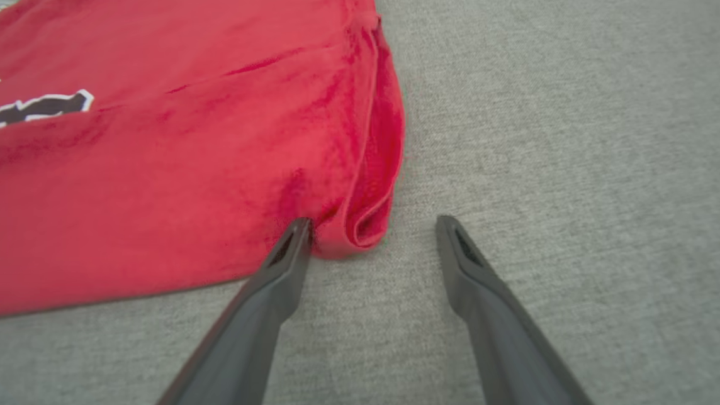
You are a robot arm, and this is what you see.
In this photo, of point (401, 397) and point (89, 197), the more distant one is point (89, 197).
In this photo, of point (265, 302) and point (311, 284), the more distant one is point (311, 284).
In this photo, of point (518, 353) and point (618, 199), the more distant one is point (618, 199).
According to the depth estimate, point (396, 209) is 0.106 m from the camera.
